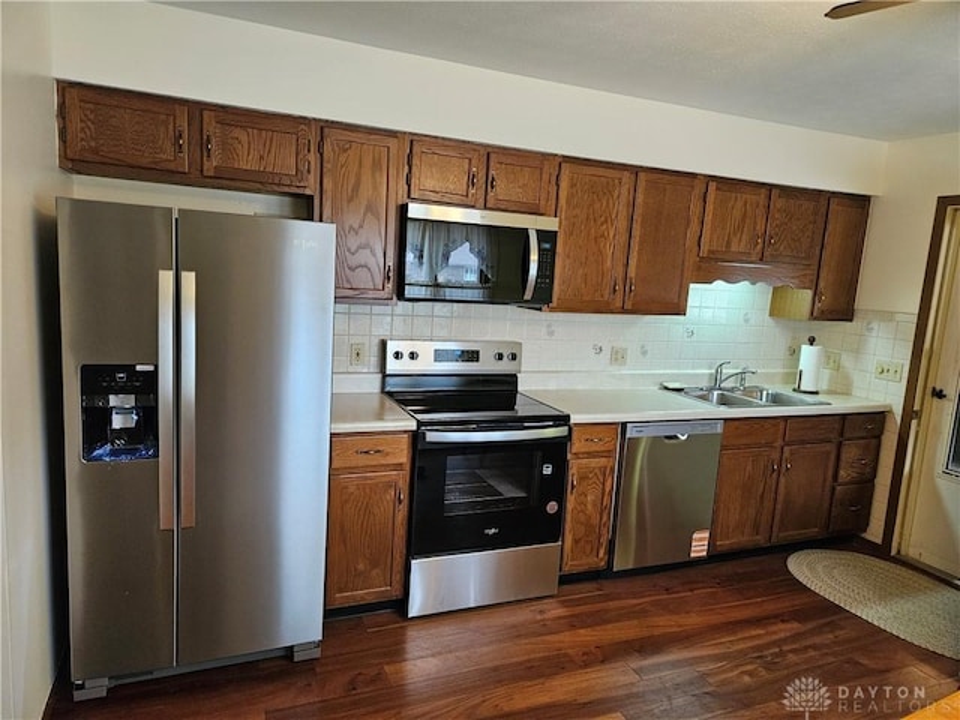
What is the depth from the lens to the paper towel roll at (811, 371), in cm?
391.6
